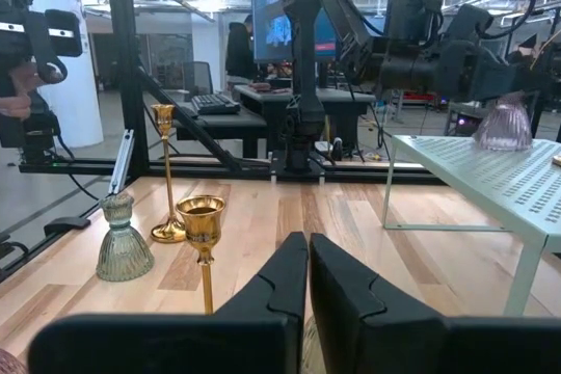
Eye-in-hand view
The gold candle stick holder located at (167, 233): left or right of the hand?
left
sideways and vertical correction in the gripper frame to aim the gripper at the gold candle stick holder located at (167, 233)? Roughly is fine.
17 centimeters to the left / 18 centimeters down
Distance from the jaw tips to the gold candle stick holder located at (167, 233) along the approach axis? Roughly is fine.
35 centimeters
